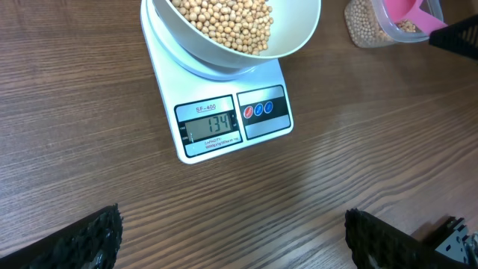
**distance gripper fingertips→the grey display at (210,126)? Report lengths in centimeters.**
approximately 17.3 centimeters

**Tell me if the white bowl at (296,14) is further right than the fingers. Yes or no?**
yes

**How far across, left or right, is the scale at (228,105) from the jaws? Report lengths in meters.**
0.013 meters to the left

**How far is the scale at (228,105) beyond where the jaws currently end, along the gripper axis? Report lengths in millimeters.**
approximately 186 millimeters

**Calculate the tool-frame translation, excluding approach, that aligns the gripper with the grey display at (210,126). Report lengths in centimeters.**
3.1 centimeters to the left / 3.4 centimeters down

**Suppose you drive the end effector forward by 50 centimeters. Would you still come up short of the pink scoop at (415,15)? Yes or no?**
no

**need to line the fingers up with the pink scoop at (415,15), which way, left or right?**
right

